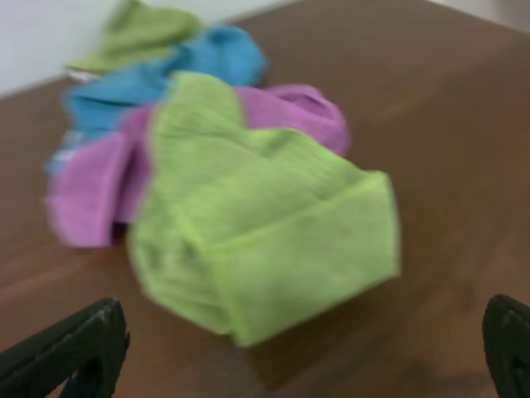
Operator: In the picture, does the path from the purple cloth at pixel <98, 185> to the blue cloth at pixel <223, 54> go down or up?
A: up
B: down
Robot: A
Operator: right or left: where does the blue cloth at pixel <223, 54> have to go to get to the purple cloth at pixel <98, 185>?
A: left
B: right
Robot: A
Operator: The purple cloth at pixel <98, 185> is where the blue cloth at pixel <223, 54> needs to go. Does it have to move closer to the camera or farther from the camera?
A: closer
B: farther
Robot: A
